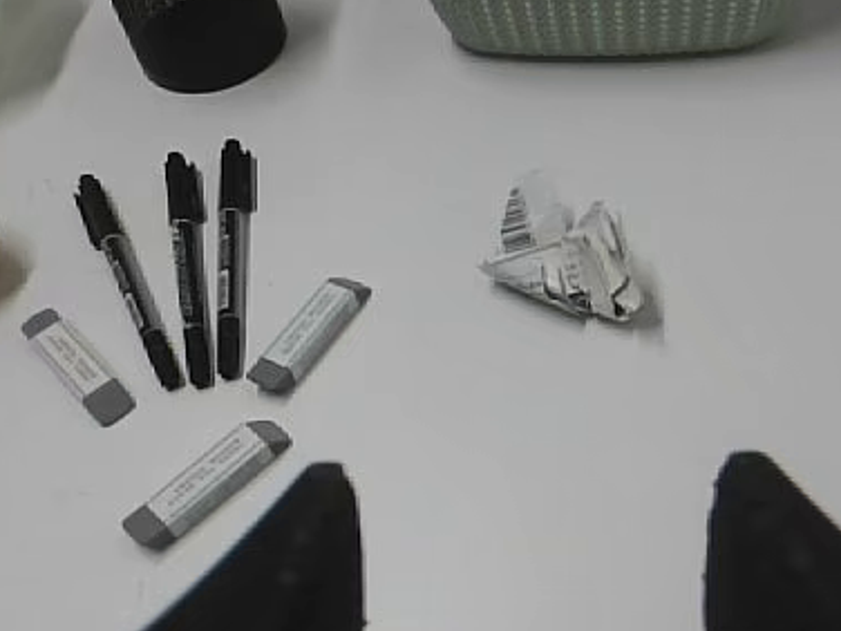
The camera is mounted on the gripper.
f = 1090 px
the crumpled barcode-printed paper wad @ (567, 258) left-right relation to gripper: right
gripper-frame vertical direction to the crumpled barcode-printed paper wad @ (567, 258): down
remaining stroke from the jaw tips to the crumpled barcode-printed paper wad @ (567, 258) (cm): 32
